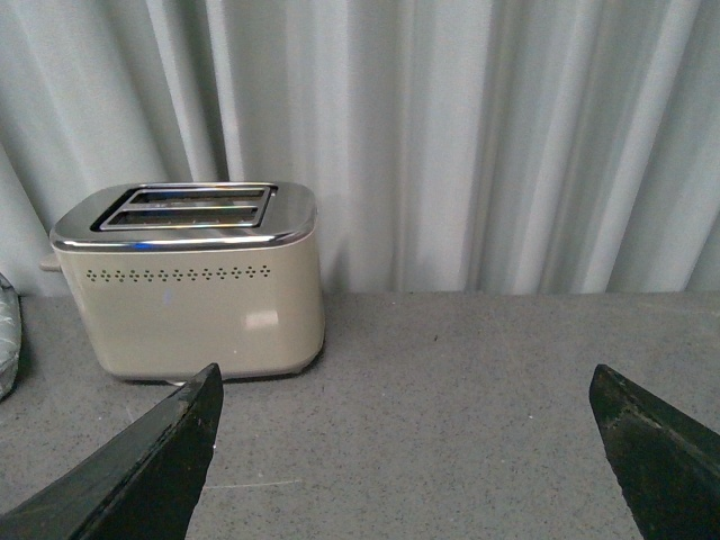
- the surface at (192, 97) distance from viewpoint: 533 mm
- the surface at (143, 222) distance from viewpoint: 433 mm
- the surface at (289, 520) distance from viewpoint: 359 mm
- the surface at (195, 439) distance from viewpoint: 84 mm
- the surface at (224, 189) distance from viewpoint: 504 mm
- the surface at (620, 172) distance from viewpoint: 567 mm
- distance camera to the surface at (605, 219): 602 mm
